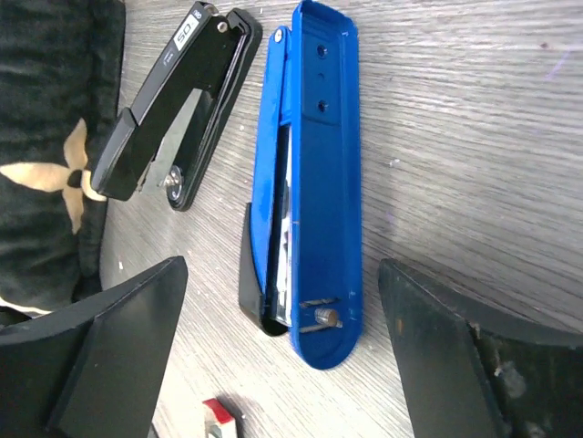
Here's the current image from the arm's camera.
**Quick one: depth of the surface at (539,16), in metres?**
0.111 meters

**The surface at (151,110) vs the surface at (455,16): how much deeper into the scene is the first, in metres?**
0.092 meters

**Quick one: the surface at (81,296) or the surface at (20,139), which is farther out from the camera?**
The surface at (81,296)

